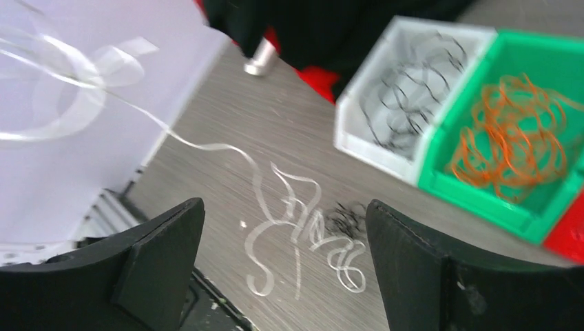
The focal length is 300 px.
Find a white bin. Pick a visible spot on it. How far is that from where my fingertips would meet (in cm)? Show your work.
Where the fingertips would meet: pixel (282, 205), depth: about 14.9 cm
White bin: pixel (426, 52), depth: about 37.2 cm
Ahead = object depth - fingertip depth = 37.2 - 14.9 = 22.3 cm
Right of the fingertips: about 17.7 cm
Down from the fingertips: about -16.5 cm
Straight-line distance = sqrt(ahead^2 + right^2 + down^2) = sqrt(22.3^2 + 17.7^2 + (-16.5)^2) = 32.9 cm
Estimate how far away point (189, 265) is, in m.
0.13
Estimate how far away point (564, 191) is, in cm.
23.9
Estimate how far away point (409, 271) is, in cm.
9.6
